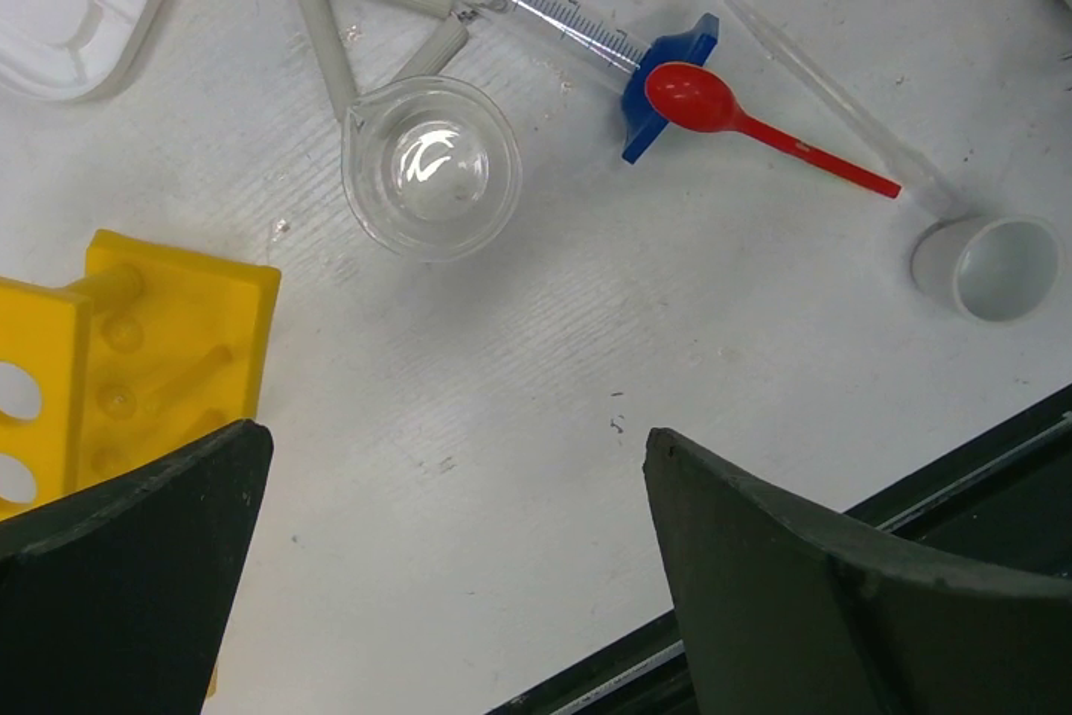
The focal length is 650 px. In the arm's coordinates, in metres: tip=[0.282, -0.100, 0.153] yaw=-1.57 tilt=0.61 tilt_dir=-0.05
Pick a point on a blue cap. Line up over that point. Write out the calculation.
Blue cap: pixel (678, 48)
Going straight down, the gripper lands at: (456, 312)
Offset right in the image ≈ 0.078 m
Offset up in the image ≈ 0.102 m
Image right, in the arm's axes = (cos(yaw), sin(yaw)) = (cos(-1.57), sin(-1.57)) = (0.001, -1.000)
Image up, in the arm's axes = (-sin(yaw), cos(yaw)) = (1.000, 0.001)
Move = offset right × image right + offset up × image up = 0.078 × (0.001, -1.000) + 0.102 × (1.000, 0.001) = (0.102, -0.078) m
New position = tip + move = (0.282, -0.100) + (0.102, -0.078) = (0.384, -0.178) m
Length of the move = √(0.102² + (-0.078)²) = 0.128 m
Already lined up (within 0.02 m)? 0.128 ≥ 0.02, so no
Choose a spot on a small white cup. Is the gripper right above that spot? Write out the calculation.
Small white cup: pixel (986, 267)
Going straight down, the gripper lands at: (456, 312)
Offset right in the image ≈ 0.226 m
Offset up in the image ≈ 0.024 m
Image right, in the arm's axes = (cos(yaw), sin(yaw)) = (cos(-1.57), sin(-1.57)) = (0.001, -1.000)
Image up, in the arm's axes = (-sin(yaw), cos(yaw)) = (1.000, 0.001)
Move = offset right × image right + offset up × image up = 0.226 × (0.001, -1.000) + 0.024 × (1.000, 0.001) = (0.024, -0.226) m
New position = tip + move = (0.282, -0.100) + (0.024, -0.226) = (0.306, -0.326) m
Length of the move = √(0.024² + (-0.226)²) = 0.227 m
Lined up (within 0.02 m)? 0.227 ≥ 0.02, so no
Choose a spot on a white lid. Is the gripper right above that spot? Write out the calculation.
White lid: pixel (51, 45)
Going straight down, the gripper lands at: (456, 312)
Offset right in the image ≈ -0.159 m
Offset up in the image ≈ 0.107 m
Image right, in the arm's axes = (cos(yaw), sin(yaw)) = (cos(-1.57), sin(-1.57)) = (0.001, -1.000)
Image up, in the arm's axes = (-sin(yaw), cos(yaw)) = (1.000, 0.001)
Move = offset right × image right + offset up × image up = -0.159 × (0.001, -1.000) + 0.107 × (1.000, 0.001) = (0.107, 0.159) m
New position = tip + move = (0.282, -0.100) + (0.107, 0.159) = (0.389, 0.059) m
Length of the move = √(0.107² + 0.159²) = 0.192 m
Lined up (within 0.02 m)? 0.192 ≥ 0.02, so no
